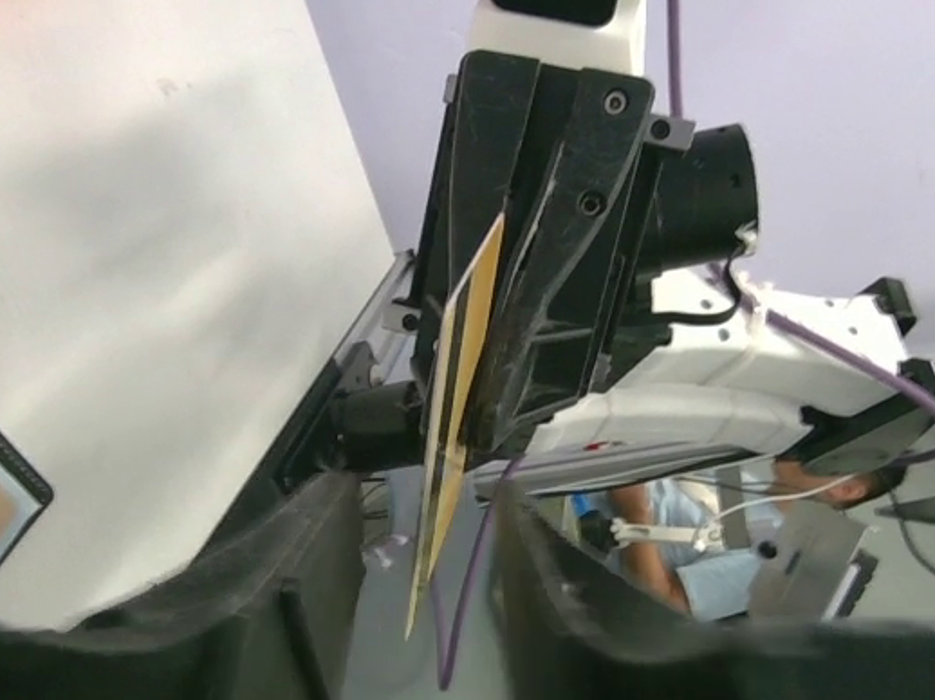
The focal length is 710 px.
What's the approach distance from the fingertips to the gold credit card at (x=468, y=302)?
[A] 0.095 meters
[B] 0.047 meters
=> [B] 0.047 meters
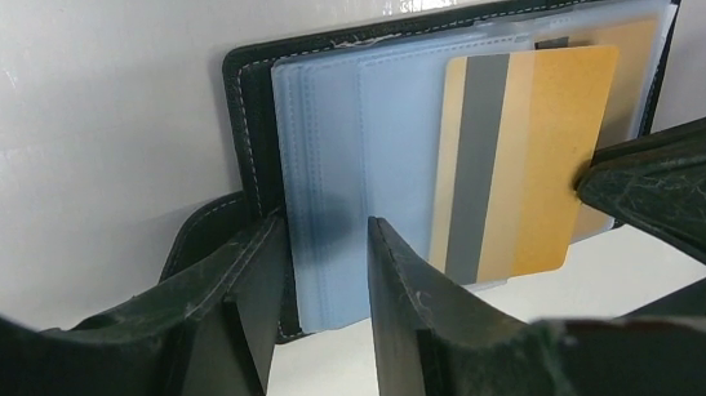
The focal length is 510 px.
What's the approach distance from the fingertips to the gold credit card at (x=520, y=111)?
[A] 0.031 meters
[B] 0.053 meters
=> [A] 0.031 meters
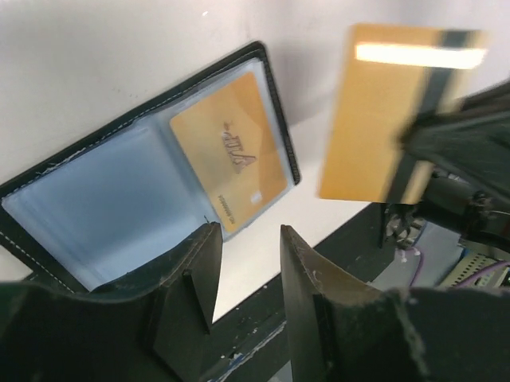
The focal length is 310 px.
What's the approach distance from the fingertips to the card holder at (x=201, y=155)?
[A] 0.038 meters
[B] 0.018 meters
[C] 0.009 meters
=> [A] 0.038 meters
